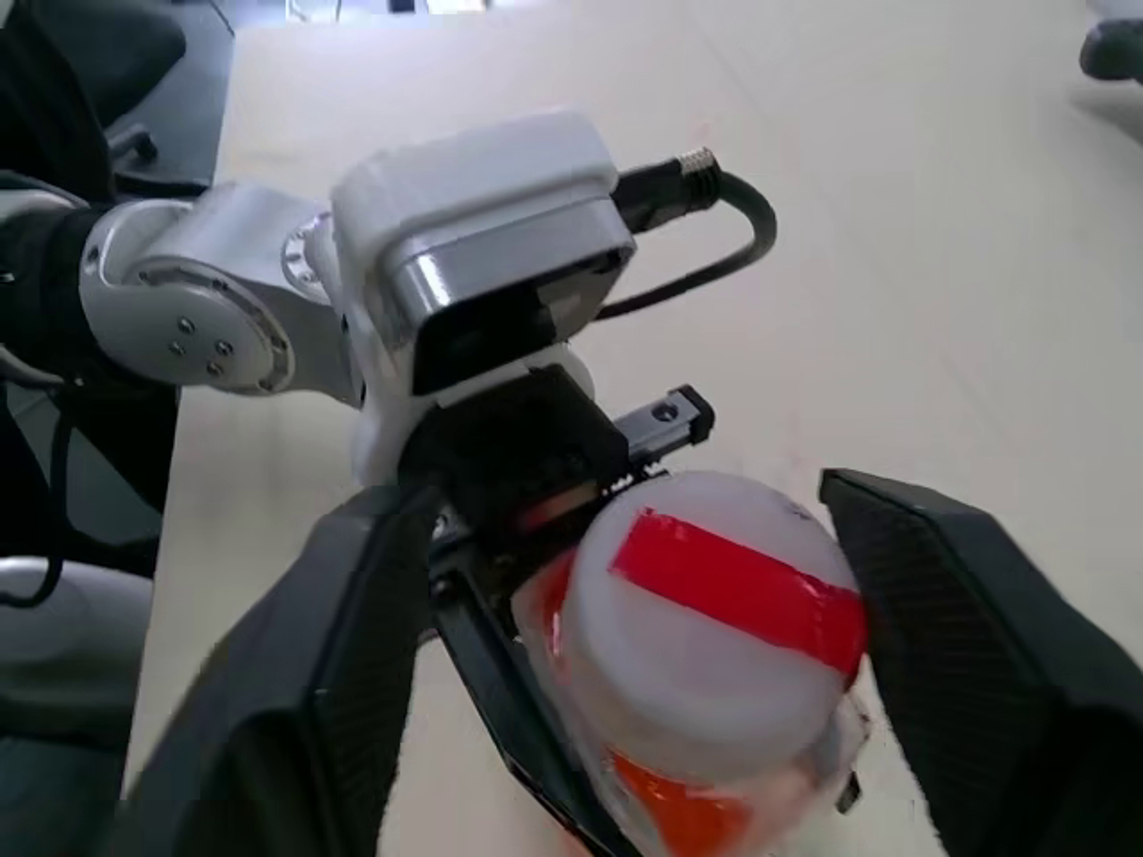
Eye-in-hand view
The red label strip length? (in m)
0.033 metres.

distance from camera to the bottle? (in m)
0.087 metres.

